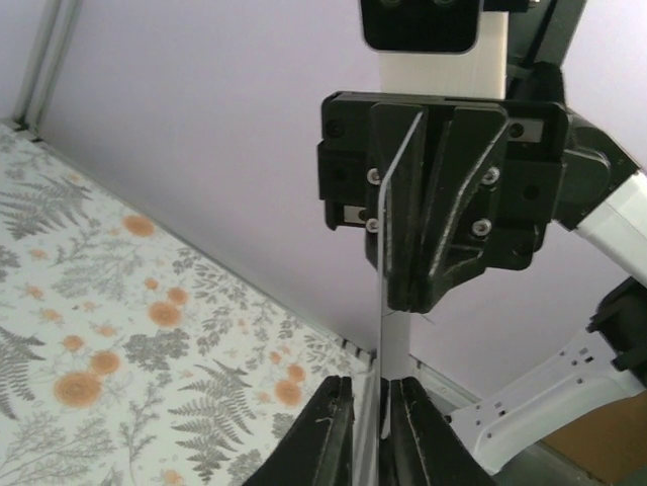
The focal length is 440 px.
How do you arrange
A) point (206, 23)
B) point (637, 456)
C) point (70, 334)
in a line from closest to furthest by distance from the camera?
point (70, 334) → point (206, 23) → point (637, 456)

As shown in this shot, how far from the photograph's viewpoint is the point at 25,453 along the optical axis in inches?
15.88

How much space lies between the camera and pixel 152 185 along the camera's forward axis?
782 mm

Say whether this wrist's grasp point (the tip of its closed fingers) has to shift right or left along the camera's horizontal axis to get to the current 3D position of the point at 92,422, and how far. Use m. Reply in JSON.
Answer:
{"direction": "left", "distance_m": 0.236}

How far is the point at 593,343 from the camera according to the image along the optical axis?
1.327ft

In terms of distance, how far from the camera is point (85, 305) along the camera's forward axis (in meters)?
0.544

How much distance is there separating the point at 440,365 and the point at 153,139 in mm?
651

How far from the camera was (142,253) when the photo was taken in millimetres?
657

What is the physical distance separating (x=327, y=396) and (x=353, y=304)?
0.732m

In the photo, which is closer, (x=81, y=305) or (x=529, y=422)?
(x=529, y=422)

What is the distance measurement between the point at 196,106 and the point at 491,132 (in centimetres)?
64.7

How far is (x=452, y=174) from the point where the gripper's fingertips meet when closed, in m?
0.073

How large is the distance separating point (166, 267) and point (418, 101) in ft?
1.879

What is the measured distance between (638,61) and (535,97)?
45.8cm

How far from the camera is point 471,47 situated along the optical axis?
0.149 m

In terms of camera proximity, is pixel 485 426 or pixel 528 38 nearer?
pixel 528 38

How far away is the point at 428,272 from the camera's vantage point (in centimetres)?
11.2

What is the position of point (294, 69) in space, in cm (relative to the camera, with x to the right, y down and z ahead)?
(-4.1, -25.8, 65.5)

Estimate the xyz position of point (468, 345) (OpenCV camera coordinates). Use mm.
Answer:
(271, 191, 793)

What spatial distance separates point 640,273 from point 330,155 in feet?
0.887

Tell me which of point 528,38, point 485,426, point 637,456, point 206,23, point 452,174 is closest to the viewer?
point 452,174

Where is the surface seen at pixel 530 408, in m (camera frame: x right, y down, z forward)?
(0.208, 0.167, 0.421)

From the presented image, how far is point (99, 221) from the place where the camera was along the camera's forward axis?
660 mm

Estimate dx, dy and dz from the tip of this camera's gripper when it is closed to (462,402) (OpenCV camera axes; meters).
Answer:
(0.254, 0.268, 0.713)

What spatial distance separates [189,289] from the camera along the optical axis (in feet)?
2.149

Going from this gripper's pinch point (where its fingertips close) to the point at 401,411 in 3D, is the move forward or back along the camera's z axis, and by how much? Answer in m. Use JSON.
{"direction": "back", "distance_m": 0.018}

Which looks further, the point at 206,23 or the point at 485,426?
the point at 206,23
